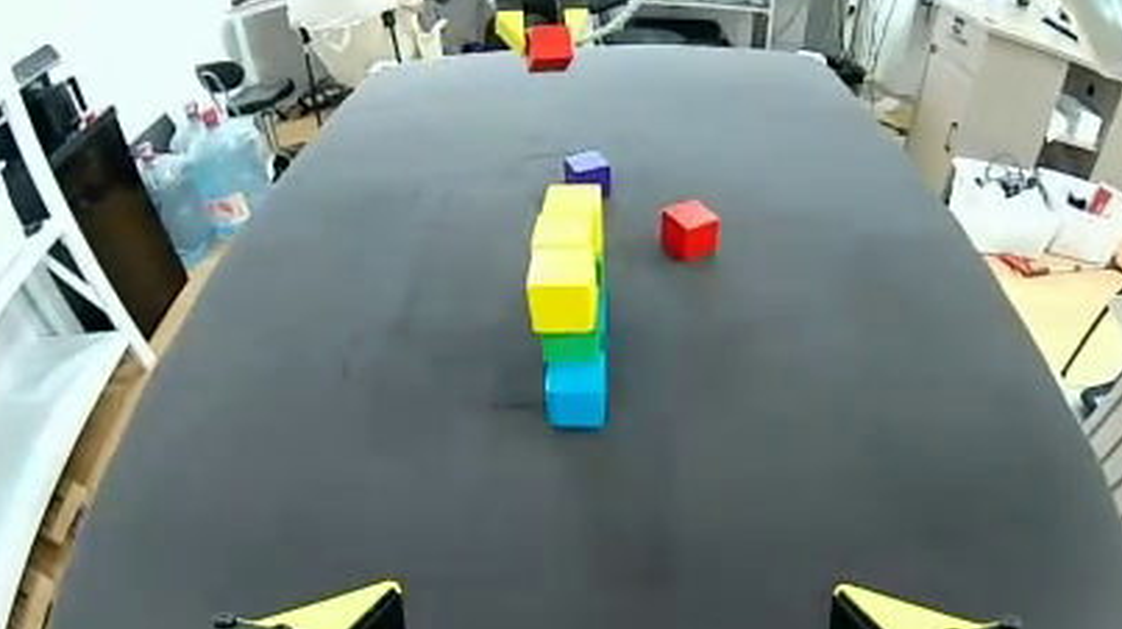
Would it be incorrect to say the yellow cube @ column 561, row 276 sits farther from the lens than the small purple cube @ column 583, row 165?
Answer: yes
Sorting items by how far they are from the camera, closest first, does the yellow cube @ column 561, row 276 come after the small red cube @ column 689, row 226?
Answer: no
